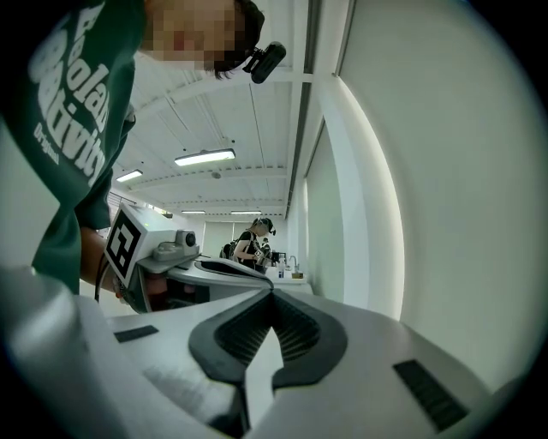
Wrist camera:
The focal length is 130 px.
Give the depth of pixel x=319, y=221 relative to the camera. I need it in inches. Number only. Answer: 57.1
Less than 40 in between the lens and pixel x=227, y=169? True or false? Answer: False.
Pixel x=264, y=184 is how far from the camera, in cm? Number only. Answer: 298.8
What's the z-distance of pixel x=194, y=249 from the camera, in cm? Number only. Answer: 14.0
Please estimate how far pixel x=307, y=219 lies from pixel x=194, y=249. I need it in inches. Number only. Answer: 78.4
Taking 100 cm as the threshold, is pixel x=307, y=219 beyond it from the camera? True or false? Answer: True.
